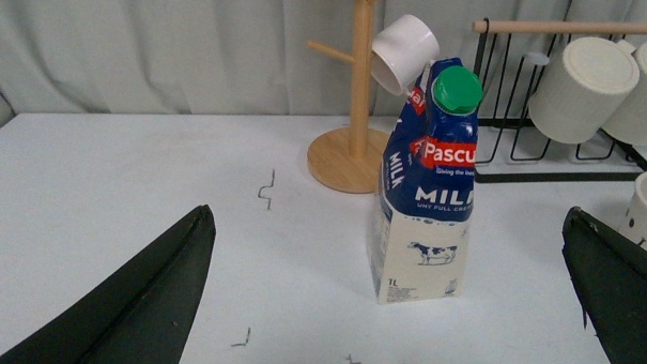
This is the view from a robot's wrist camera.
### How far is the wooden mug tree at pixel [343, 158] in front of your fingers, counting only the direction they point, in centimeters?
35.4 centimeters

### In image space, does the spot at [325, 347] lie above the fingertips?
no

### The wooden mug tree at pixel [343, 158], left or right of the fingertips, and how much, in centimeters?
left by 0.6 centimeters

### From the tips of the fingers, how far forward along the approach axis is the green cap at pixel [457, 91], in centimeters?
16.7 centimeters

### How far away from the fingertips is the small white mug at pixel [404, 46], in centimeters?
38.3 centimeters

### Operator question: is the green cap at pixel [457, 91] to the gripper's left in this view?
no

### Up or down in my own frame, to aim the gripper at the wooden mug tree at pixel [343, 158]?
down

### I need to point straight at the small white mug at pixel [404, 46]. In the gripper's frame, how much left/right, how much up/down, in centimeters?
right by 6.0 centimeters; down by 9.5 centimeters

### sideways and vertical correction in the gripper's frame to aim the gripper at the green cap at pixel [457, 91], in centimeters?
right by 6.5 centimeters; down by 5.1 centimeters

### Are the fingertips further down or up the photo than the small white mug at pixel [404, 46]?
down

